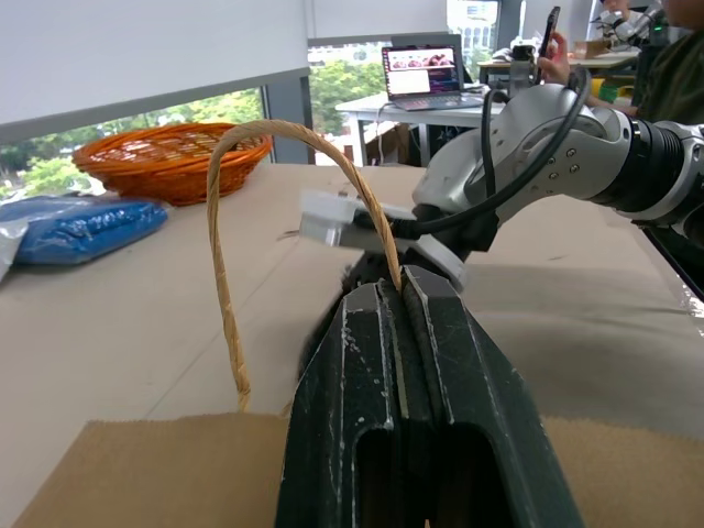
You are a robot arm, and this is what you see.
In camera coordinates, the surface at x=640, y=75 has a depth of 108.1 cm.
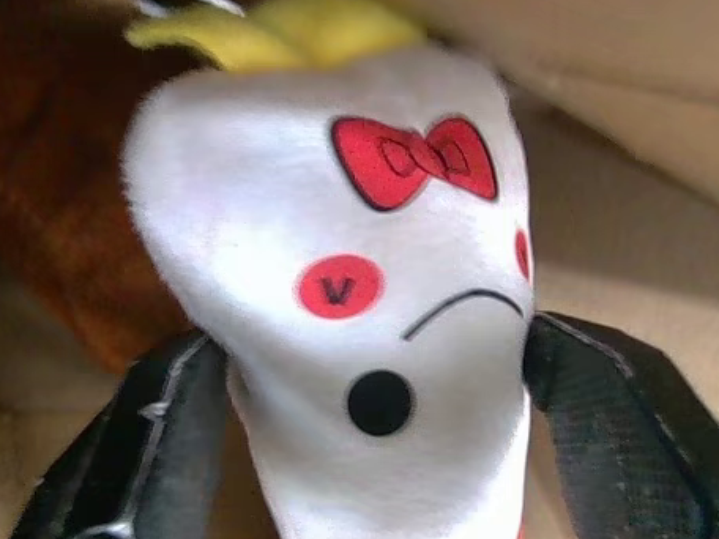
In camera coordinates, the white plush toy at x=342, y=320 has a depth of 8.6 cm.
